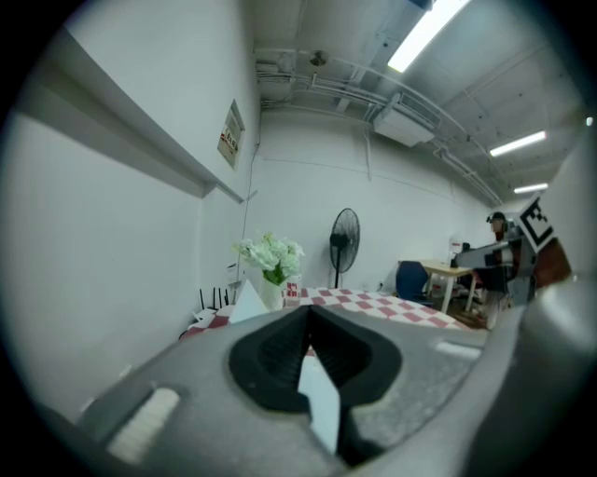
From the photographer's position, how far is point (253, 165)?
1725mm

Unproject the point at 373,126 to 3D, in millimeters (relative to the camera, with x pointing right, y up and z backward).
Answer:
(1103, 1799, -1812)

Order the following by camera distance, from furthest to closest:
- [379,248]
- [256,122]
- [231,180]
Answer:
[379,248], [256,122], [231,180]

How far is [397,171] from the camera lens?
6.839ft

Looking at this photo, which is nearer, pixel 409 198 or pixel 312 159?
pixel 312 159

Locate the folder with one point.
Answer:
(322, 401)

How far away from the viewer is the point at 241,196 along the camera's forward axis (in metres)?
1.514

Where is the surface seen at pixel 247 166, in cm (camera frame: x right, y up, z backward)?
(-73.1, 88.7, -159.5)

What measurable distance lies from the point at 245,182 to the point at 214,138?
85.8cm

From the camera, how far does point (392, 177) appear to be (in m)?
2.063

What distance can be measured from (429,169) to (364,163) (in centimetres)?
174.8

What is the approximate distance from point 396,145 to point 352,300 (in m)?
2.884

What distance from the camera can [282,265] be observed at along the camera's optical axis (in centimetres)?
30.4

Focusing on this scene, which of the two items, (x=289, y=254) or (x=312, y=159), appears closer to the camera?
(x=289, y=254)

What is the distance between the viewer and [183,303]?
747 mm

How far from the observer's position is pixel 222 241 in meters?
1.249

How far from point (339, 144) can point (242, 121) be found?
1.420 m

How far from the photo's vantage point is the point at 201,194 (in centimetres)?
96.2
